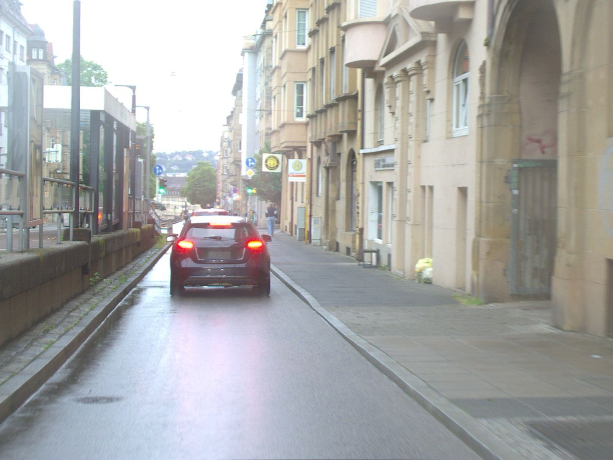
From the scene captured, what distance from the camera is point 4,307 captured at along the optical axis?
37.9 feet

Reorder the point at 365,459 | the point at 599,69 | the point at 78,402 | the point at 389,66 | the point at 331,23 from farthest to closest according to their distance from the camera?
1. the point at 331,23
2. the point at 389,66
3. the point at 599,69
4. the point at 78,402
5. the point at 365,459

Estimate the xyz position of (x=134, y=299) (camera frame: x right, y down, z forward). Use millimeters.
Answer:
(-2953, 1190, 22601)

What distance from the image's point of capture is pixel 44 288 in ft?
46.7

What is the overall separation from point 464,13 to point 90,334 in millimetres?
9938

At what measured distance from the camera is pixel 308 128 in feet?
191

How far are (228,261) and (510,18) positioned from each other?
6370 millimetres

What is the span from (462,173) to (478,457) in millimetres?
15958

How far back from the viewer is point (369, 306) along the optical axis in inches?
837

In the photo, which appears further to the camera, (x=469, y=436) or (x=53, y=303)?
(x=53, y=303)

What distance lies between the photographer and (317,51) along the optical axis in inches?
2291

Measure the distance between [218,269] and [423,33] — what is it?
819 cm

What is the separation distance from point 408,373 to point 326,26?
135 feet

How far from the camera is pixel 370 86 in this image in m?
38.3

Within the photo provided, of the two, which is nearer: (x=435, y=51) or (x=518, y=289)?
(x=518, y=289)

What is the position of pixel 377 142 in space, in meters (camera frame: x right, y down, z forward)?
(1.98, -2.43, 36.70)

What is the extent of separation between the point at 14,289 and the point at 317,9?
4720 cm

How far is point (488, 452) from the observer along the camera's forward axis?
8.29 metres

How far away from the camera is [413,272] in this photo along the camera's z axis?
96.5 feet

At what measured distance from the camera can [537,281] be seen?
20.0m

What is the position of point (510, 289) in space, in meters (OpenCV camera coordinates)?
(3.09, 0.90, 19.90)

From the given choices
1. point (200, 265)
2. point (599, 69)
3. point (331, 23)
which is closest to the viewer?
point (599, 69)

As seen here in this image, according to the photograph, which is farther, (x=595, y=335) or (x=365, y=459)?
(x=595, y=335)
